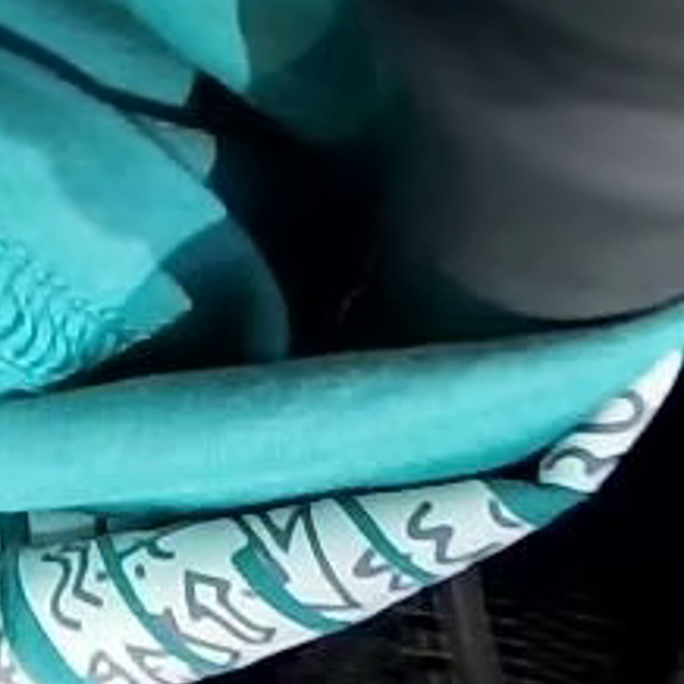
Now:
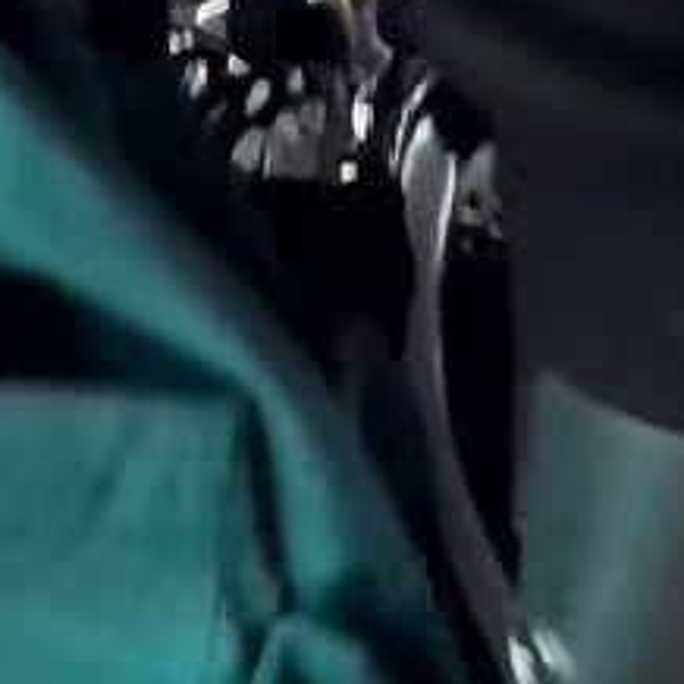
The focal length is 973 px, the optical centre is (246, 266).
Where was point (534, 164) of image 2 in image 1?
on the gripper
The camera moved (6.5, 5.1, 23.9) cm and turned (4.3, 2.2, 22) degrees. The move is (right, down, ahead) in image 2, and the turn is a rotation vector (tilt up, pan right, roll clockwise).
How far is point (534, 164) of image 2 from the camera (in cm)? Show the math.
Same point in image 1: it moves with the camera, so can't triangulate
Depth ≈ 5.9 cm
